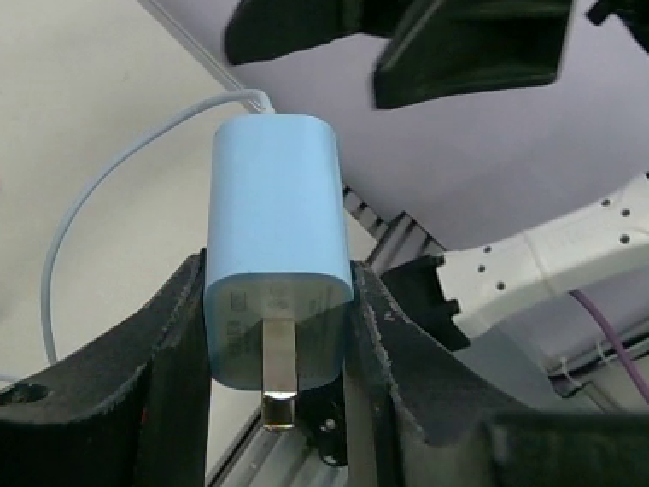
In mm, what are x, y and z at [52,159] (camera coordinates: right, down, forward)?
(-246, -76, 595)

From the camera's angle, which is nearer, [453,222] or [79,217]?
[79,217]

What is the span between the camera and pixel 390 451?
3.3 cm

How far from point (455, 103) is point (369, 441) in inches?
31.60

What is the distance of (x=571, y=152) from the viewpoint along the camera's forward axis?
0.78 metres

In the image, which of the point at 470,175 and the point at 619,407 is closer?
the point at 470,175

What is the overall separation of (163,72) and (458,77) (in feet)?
2.04

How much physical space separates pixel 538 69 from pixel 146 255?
17.84 inches

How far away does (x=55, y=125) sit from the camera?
2.032 ft

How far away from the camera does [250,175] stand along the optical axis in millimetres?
127

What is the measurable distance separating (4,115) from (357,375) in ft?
1.96

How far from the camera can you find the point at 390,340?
0.330ft

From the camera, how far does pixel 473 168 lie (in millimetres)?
834

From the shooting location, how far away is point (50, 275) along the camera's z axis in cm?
52.2

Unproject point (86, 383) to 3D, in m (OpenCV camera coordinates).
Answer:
(-0.028, 0.017, 0.080)

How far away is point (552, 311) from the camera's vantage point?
889mm

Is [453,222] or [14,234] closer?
[14,234]

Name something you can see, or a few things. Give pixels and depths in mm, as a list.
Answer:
- plug (274, 241): 117 mm
